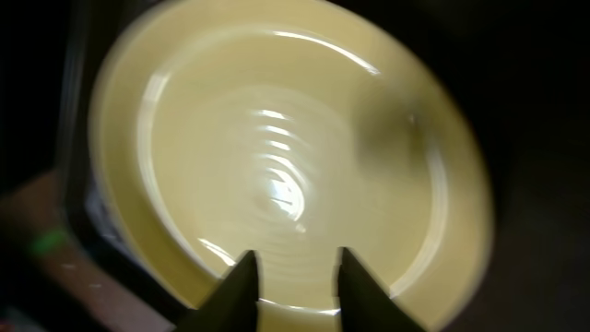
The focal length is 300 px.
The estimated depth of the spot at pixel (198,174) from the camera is seventeen centimetres.
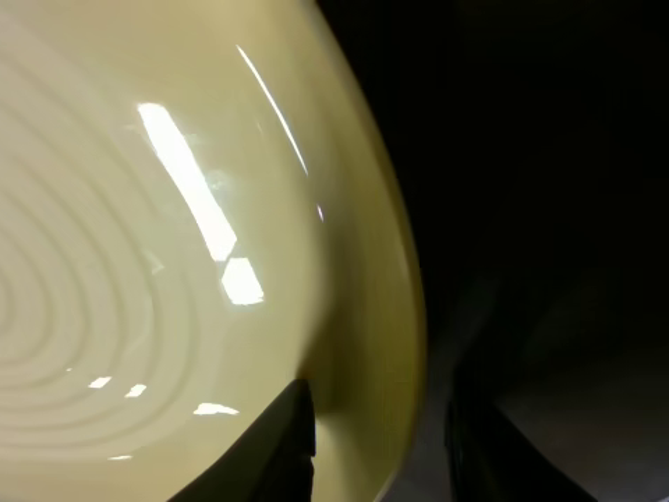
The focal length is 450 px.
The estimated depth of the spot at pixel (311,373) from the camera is ten centimetres.
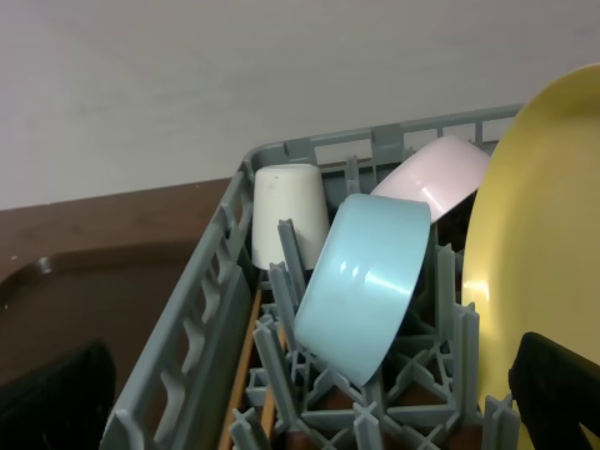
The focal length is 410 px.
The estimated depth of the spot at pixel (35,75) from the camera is sixty centimetres.
